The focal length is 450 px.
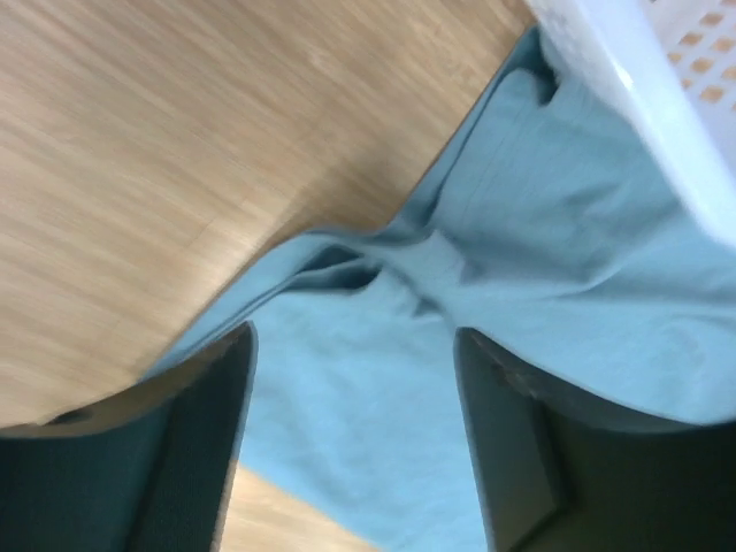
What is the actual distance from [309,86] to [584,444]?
0.558ft

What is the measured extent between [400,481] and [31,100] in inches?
11.31

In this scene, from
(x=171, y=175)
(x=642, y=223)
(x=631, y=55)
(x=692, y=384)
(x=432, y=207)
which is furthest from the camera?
(x=692, y=384)

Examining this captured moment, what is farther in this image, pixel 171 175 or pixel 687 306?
pixel 687 306

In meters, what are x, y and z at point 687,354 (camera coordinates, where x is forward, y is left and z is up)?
(0.308, -0.219, -0.053)

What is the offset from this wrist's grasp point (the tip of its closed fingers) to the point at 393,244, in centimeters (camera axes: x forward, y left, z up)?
(7.6, -1.6, 3.5)

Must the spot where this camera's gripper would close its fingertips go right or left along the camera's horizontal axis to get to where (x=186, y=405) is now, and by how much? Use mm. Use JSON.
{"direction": "left", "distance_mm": 32}

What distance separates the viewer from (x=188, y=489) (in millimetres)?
88

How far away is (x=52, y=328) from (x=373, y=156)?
17.0 cm

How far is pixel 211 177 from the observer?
19.5 cm

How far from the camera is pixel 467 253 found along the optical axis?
0.776 ft

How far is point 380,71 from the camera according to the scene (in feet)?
0.62

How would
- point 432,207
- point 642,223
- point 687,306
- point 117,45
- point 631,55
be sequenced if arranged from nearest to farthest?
1. point 631,55
2. point 117,45
3. point 432,207
4. point 642,223
5. point 687,306

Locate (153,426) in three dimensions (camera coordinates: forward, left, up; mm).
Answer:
(73, 35, -24)

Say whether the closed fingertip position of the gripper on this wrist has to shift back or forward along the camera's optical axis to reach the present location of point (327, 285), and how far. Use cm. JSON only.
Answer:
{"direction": "forward", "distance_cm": 7.8}

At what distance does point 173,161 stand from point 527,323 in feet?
0.68

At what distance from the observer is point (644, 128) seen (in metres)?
0.11

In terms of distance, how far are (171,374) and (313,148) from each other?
12.8cm

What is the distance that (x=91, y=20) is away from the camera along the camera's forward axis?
0.16 metres

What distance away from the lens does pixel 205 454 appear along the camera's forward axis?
0.10 meters

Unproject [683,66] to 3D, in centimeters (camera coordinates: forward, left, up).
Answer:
(21.7, -15.3, 10.3)

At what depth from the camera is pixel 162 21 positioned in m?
0.17

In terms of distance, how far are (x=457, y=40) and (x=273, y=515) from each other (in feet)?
0.97

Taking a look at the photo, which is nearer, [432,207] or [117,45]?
[117,45]

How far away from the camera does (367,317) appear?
0.793 feet

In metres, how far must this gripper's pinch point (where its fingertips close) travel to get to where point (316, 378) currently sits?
0.11
